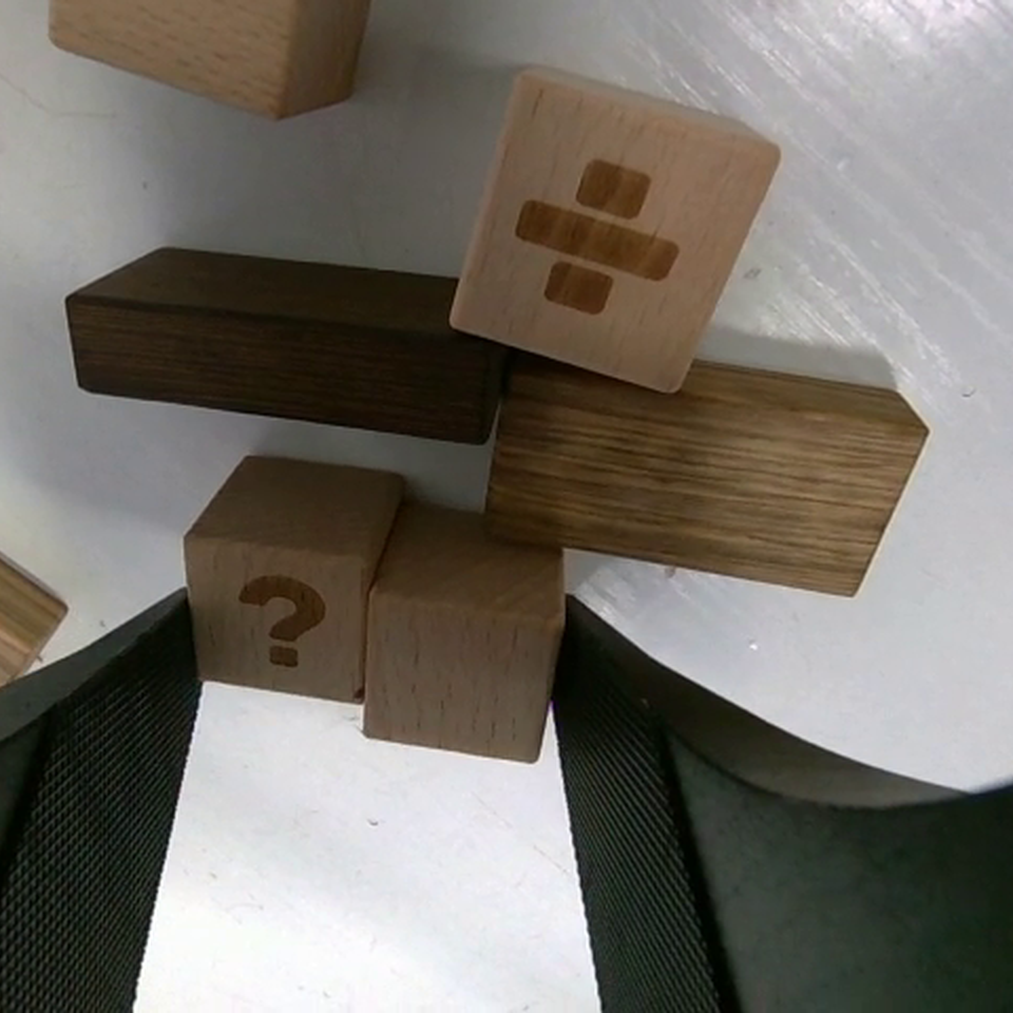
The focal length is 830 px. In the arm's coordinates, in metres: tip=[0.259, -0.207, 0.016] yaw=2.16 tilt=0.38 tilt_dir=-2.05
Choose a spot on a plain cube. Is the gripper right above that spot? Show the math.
Plain cube: at (465, 606)
Where the gripper would land: (375, 609)
Error right in the image ≈ 0.019 m
Error up in the image ≈ 0.017 m
Image right, in the arm's axes = (cos(yaw), sin(yaw)) = (cos(2.16), sin(2.16)) = (-0.556, 0.831)
Image up, in the arm's axes = (-sin(yaw), cos(yaw)) = (-0.831, -0.556)
Move = error right × image right + error up × image up = 0.019 × (-0.556, 0.831) + 0.017 × (-0.831, -0.556) = (-0.025, 0.006) m
Goal = tip + move = (0.259, -0.207) + (-0.025, 0.006) = (0.234, -0.201) m
Distance to move = √((-0.025)² + 0.006²) = 0.026 m
Lined up (within 0.02 m)? 0.026 ≥ 0.02, so no
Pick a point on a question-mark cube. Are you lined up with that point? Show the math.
Question-mark cube: at (288, 543)
Where the gripper would land: (375, 609)
Error right in the image ≈ -0.009 m
Error up in the image ≈ 0.022 m
Image right, in the arm's axes = (cos(yaw), sin(yaw)) = (cos(2.16), sin(2.16)) = (-0.556, 0.831)
Image up, in the arm's axes = (-sin(yaw), cos(yaw)) = (-0.831, -0.556)
Move = error right × image right + error up × image up = -0.009 × (-0.556, 0.831) + 0.022 × (-0.831, -0.556) = (-0.013, -0.020) m
Goal = tip + move = (0.259, -0.207) + (-0.013, -0.020) = (0.246, -0.227) m
Distance to move = √((-0.013)² + (-0.020)²) = 0.024 m
Lined up (within 0.02 m)? 0.024 ≥ 0.02, so no
